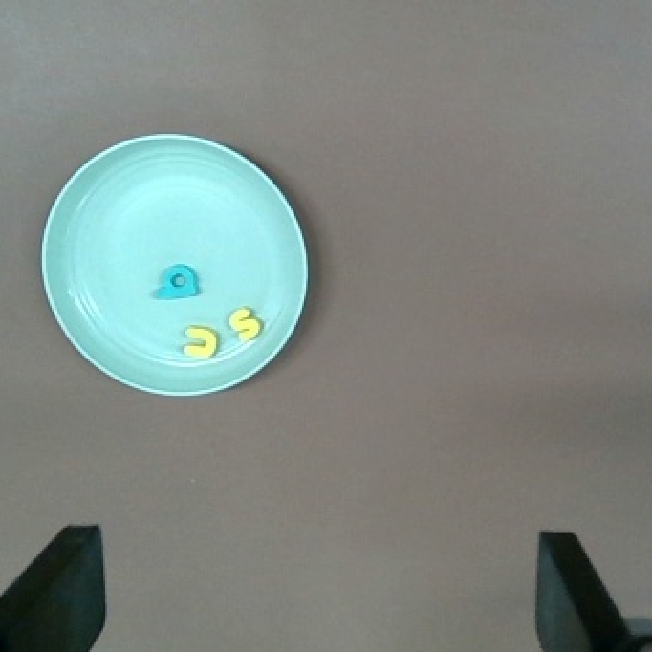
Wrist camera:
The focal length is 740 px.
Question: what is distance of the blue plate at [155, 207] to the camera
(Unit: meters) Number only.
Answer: 0.563

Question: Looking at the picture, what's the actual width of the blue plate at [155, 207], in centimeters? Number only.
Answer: 19.8

